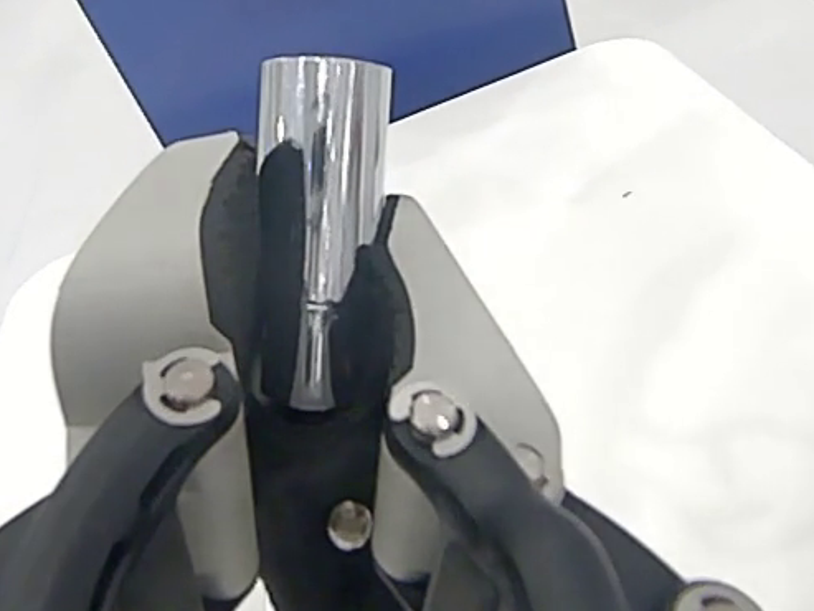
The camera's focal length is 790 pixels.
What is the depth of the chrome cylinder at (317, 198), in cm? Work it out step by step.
Actual span ~ 5.0 cm
Edges: (304, 408), (327, 57)
Span in pixels = sqrt((327 - 304)**2 + (408 - 57)**2) = 352 px
Distance from the camera = focal length * actual span / span in pixels = 790 * 5.0 / 352 = 11.2 cm
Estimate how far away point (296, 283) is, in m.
0.11
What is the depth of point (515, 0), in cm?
68.9
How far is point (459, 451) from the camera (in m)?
0.09
